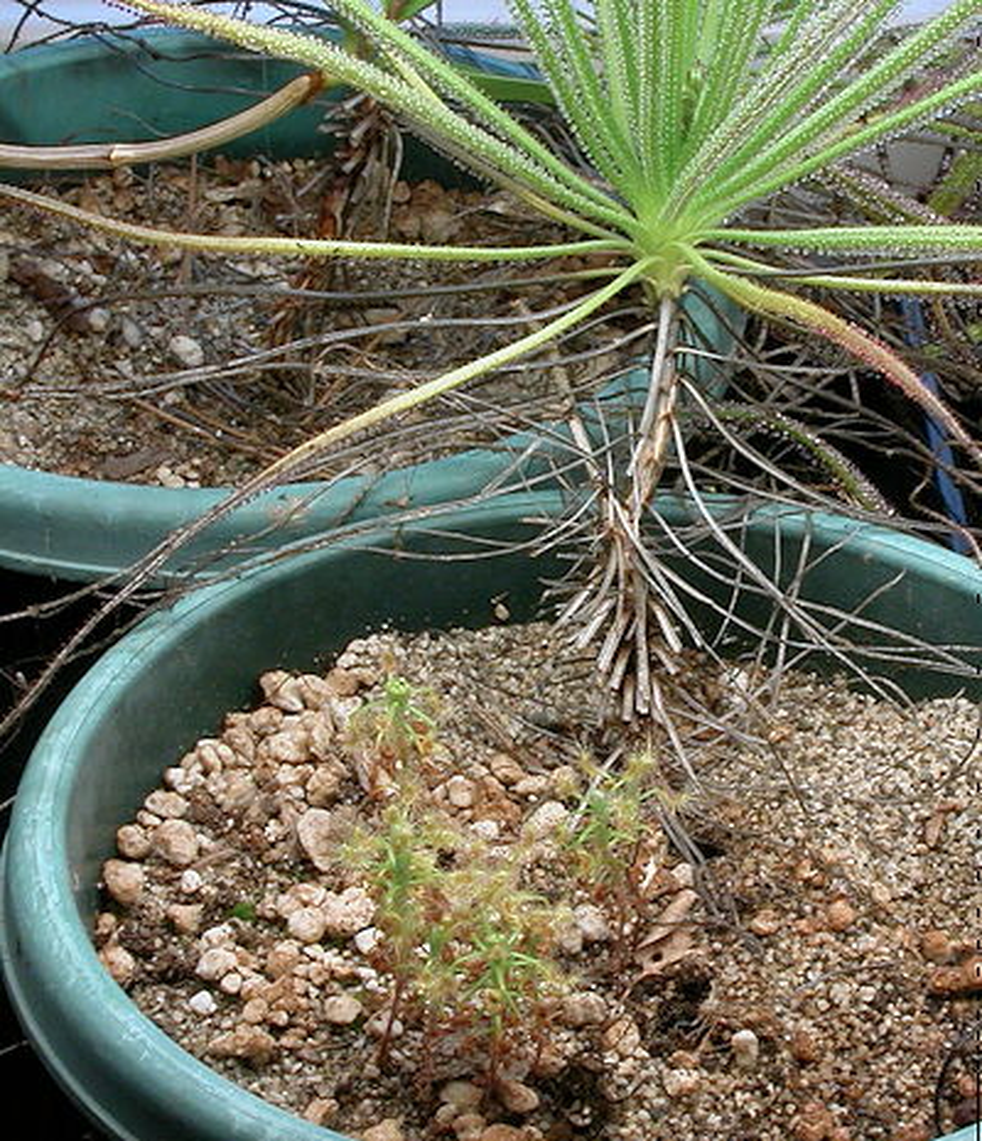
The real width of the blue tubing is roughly 0.6 centimeters.
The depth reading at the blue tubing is 101.1 centimeters.
